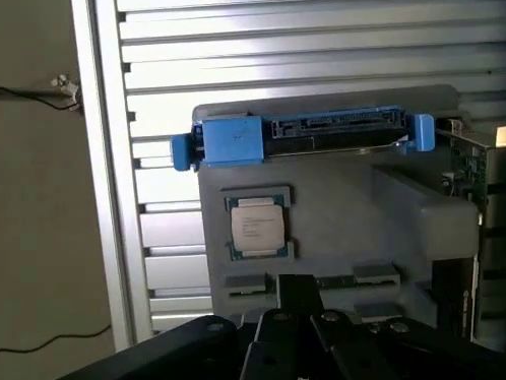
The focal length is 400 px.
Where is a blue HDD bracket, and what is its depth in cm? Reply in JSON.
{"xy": [219, 140], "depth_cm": 17.3}
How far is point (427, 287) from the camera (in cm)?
33.4
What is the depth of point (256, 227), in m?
0.32
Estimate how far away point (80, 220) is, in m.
1.20
